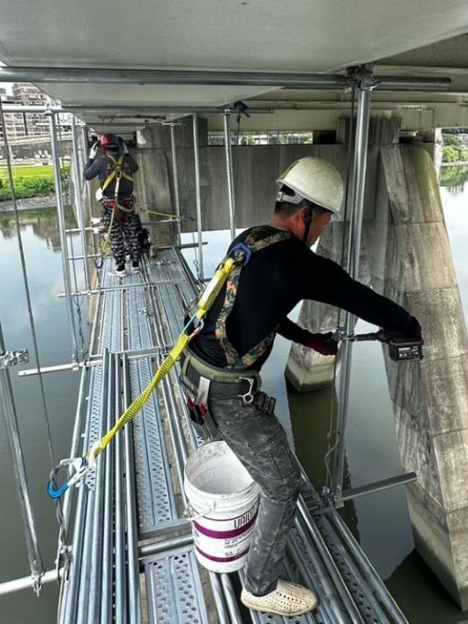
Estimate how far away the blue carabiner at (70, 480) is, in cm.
185.7
